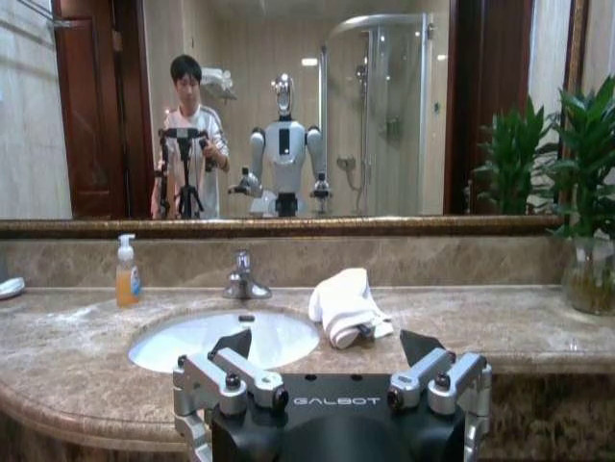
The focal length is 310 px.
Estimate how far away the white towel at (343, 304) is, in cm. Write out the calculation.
Physical size ≈ 14.9 cm
Opposite edges: (329, 278), (359, 334)
Apparent size = √((359 - 329)² + (334 - 278)²) = 64 px
Distance = focal length × physical size / apparent size = 310 × 14.9 / 64 = 72.2 cm
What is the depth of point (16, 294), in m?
0.994
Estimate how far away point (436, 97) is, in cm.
231.3
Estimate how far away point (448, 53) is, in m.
2.013
